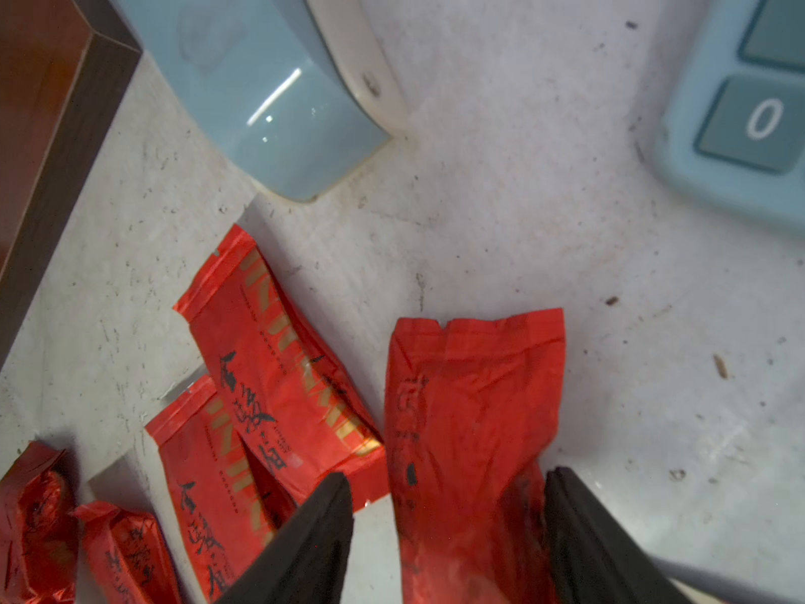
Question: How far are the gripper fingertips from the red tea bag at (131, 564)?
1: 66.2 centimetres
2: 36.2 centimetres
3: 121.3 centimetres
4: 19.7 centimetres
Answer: 4: 19.7 centimetres

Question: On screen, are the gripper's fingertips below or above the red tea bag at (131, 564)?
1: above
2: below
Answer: 1: above

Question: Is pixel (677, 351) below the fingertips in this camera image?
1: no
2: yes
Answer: 1: no

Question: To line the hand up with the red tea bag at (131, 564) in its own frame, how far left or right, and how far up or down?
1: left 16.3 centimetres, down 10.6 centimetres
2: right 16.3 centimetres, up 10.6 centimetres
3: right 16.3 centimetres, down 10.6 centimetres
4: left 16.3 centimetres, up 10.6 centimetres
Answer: 1: left 16.3 centimetres, down 10.6 centimetres

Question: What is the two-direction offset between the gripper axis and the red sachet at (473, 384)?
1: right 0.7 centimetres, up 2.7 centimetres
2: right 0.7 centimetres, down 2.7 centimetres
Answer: 1: right 0.7 centimetres, up 2.7 centimetres

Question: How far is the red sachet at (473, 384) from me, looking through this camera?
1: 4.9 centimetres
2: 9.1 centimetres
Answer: 2: 9.1 centimetres

